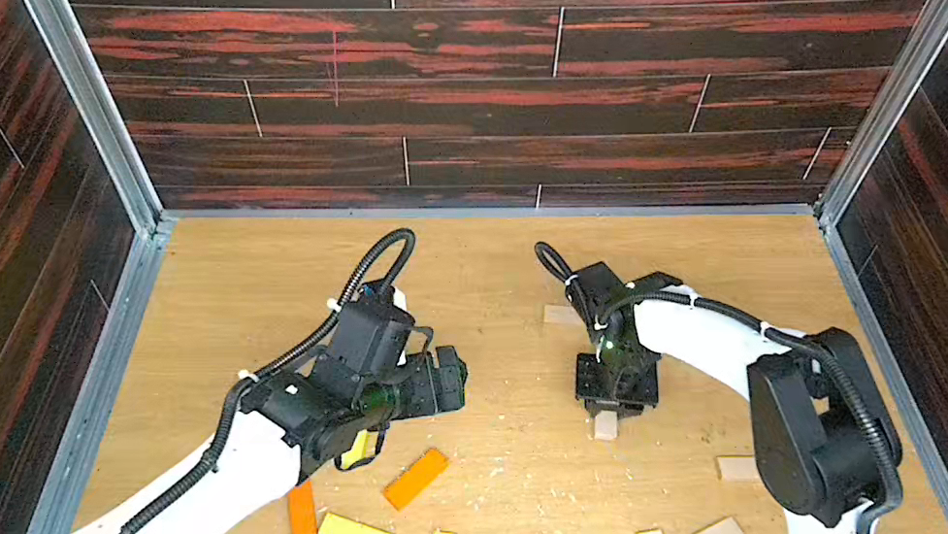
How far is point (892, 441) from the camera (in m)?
0.556
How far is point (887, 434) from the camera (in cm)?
55.6
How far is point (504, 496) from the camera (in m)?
0.912
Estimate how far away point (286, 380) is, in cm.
59.1
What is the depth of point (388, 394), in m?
0.676
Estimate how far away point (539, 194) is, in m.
1.226
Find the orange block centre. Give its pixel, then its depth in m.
(414, 475), 0.926 m
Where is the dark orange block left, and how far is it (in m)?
(303, 507), 0.892 m
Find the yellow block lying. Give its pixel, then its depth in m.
(349, 533), 0.874 m
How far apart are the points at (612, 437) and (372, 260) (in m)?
0.482
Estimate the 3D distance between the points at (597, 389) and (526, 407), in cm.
13.7
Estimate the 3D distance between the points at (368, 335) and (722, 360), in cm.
30.9
